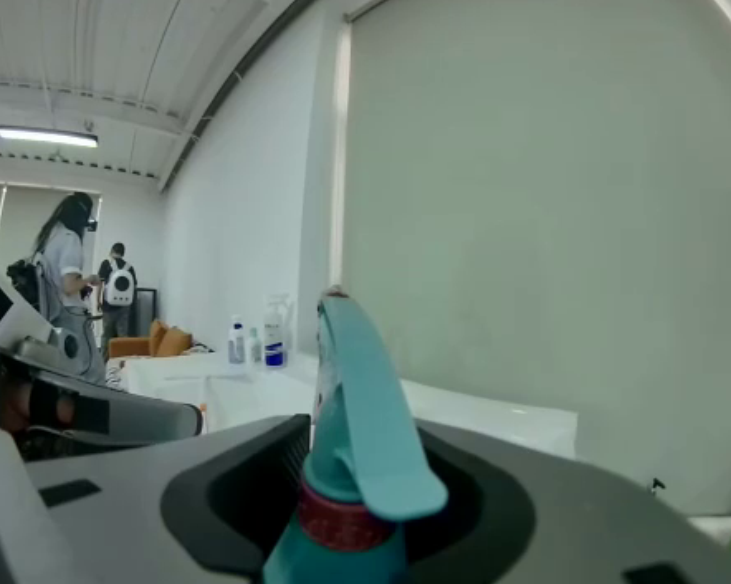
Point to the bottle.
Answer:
[339, 533]

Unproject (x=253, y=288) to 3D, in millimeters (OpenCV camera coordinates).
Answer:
(-482, -15, 1018)

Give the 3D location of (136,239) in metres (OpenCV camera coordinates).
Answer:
(-3.431, -0.816, 2.871)

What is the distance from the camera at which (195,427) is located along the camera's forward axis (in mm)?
136

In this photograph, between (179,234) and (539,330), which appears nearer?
(539,330)

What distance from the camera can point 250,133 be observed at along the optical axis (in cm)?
118.5

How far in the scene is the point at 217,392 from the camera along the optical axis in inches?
23.92

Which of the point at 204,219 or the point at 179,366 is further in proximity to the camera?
the point at 204,219

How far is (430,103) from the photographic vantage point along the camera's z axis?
2.400 feet

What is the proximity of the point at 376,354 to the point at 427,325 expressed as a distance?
0.689 metres

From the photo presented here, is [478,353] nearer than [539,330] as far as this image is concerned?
No

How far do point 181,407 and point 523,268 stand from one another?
27.60 inches

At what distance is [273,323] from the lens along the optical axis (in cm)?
76.3

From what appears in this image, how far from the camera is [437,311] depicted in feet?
2.368

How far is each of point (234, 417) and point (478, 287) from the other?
2.551 feet

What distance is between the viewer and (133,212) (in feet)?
9.243

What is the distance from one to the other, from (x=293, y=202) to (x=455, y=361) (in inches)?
29.84

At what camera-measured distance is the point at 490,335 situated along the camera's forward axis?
62.8cm
